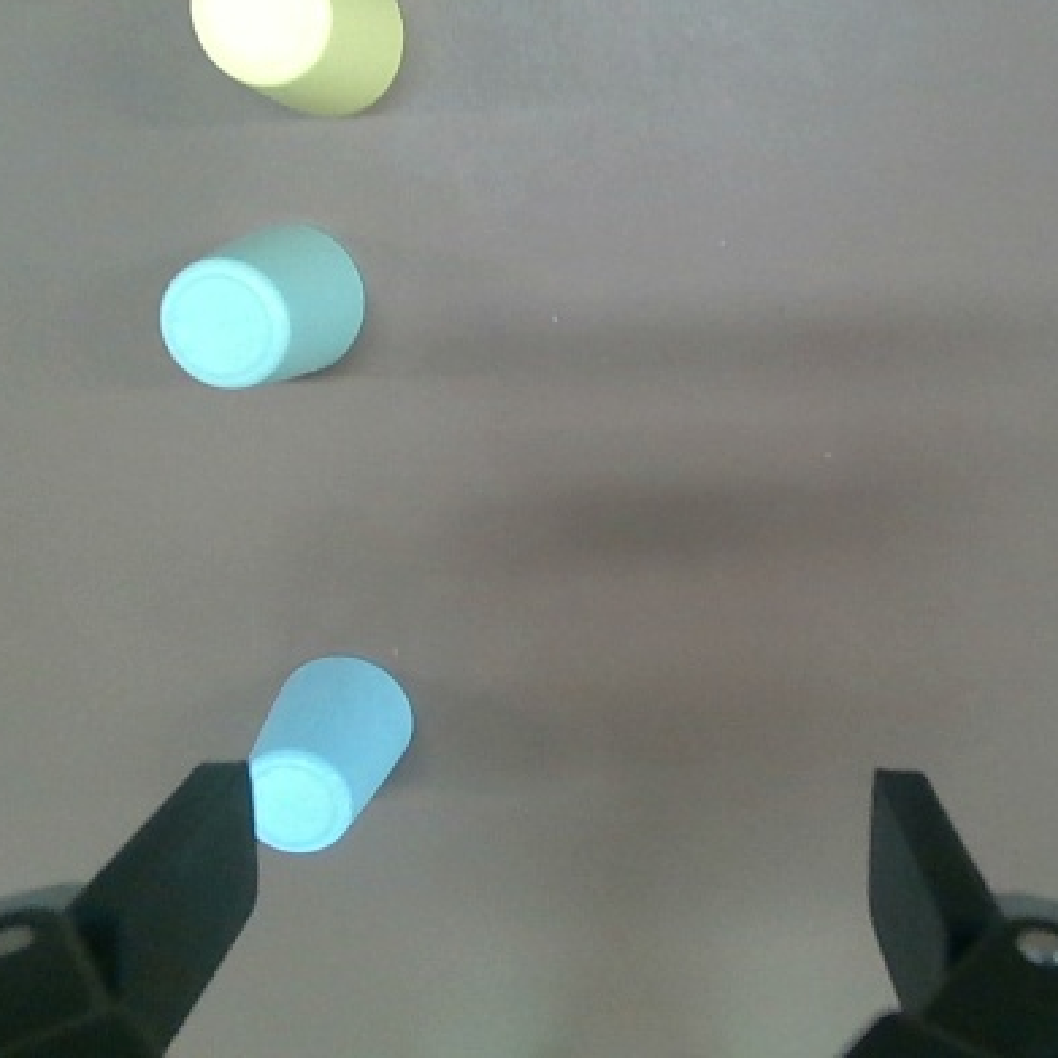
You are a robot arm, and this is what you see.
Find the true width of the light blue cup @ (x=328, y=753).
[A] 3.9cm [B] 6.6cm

[B]

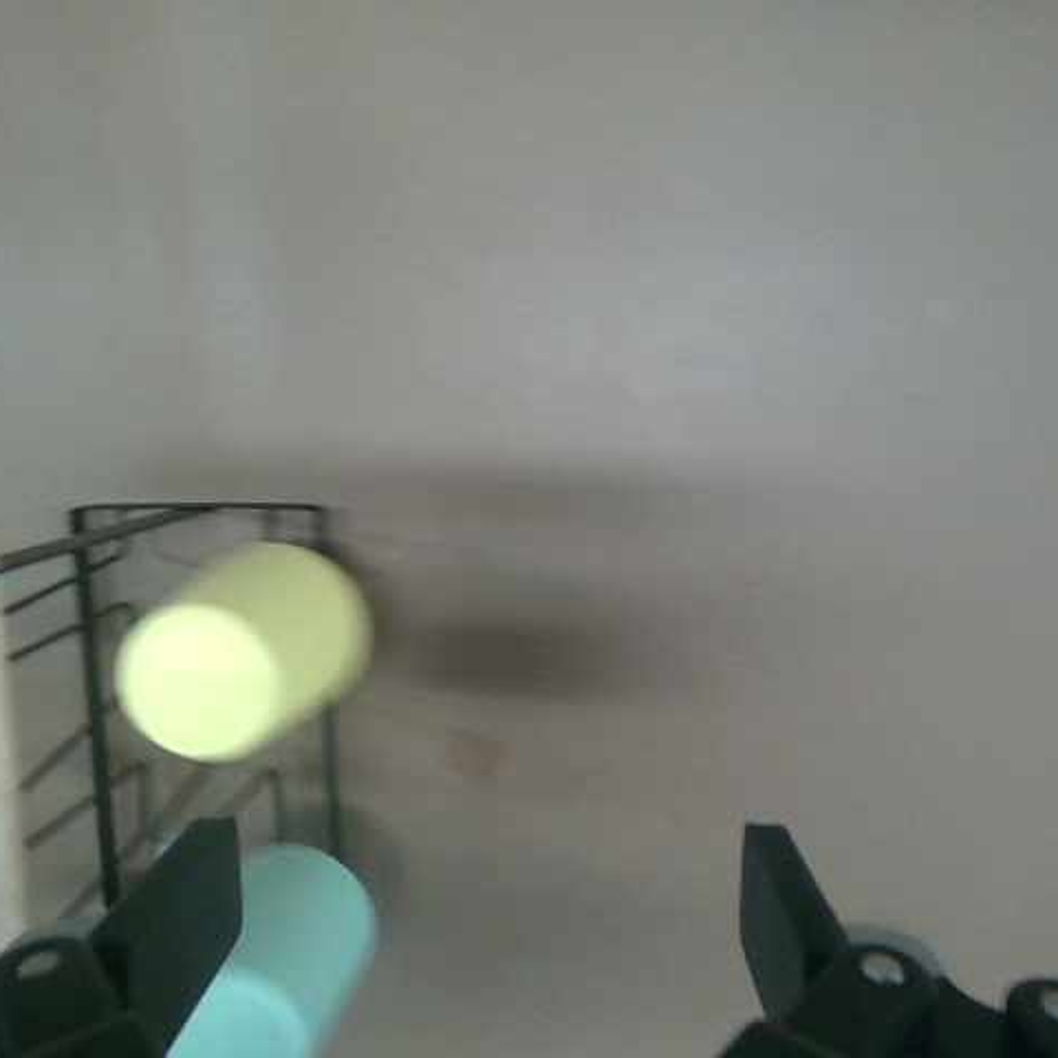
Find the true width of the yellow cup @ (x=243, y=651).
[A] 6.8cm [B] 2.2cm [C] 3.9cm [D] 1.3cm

[A]

